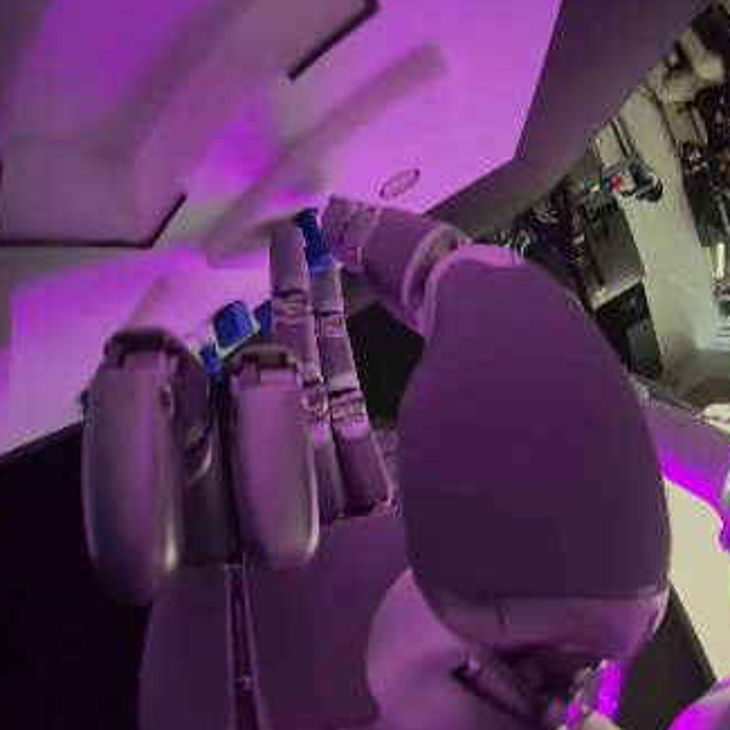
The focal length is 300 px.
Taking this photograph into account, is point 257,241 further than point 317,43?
Yes

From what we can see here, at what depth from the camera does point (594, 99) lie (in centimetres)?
15.0

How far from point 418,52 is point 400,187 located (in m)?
0.08

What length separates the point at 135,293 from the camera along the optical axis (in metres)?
0.11

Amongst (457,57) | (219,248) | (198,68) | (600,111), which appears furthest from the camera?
(600,111)

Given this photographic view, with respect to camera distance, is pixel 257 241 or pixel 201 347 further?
pixel 201 347

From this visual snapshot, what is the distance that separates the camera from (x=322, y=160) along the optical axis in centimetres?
9.3

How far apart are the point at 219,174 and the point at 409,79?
0.06 m

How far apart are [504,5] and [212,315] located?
18.9 cm

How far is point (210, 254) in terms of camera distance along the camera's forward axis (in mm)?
117

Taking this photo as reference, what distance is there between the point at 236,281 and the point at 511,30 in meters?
0.16

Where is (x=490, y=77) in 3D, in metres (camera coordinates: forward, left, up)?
(0.092, -0.049, 0.092)

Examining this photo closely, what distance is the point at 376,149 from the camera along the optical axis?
0.10m

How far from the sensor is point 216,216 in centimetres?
9.9

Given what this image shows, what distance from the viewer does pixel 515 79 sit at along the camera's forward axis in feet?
0.33

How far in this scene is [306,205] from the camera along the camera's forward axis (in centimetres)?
11.6

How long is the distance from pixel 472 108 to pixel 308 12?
106 millimetres

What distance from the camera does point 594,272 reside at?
1111mm

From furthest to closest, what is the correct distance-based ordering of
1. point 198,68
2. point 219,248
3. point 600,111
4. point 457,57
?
point 600,111 → point 219,248 → point 457,57 → point 198,68

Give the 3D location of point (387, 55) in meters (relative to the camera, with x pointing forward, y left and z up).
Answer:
(0.066, -0.005, 0.069)

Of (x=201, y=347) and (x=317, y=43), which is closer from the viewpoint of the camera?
(x=317, y=43)

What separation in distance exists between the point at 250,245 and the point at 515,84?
135 millimetres

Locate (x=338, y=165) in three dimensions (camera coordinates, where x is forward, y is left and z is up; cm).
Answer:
(10.0, 1.1, 5.8)
